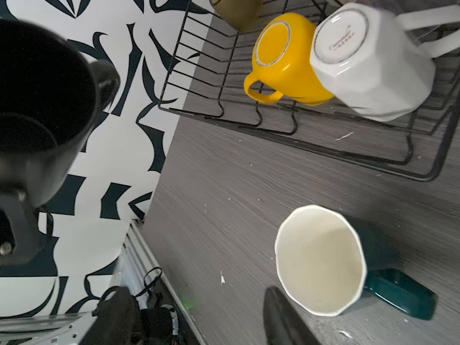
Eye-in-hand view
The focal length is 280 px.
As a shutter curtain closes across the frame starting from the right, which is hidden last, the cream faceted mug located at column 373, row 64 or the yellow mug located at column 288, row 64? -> The yellow mug
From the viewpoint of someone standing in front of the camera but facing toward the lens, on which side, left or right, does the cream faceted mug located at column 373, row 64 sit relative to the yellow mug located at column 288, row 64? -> Left
